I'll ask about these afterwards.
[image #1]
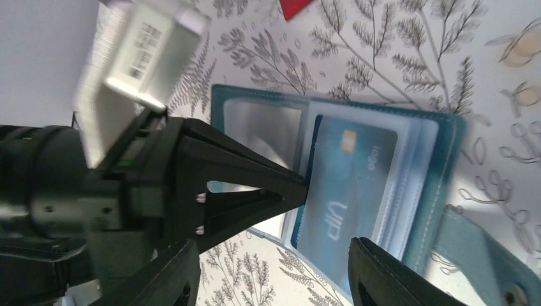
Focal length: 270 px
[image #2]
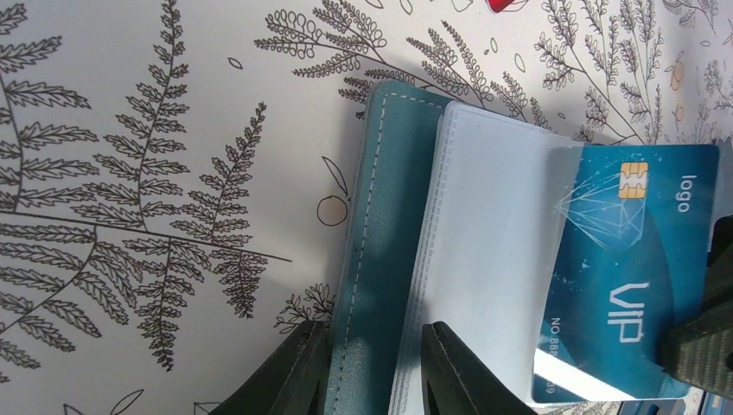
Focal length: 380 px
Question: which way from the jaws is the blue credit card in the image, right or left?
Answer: Right.

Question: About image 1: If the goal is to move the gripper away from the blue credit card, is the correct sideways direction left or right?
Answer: Left.

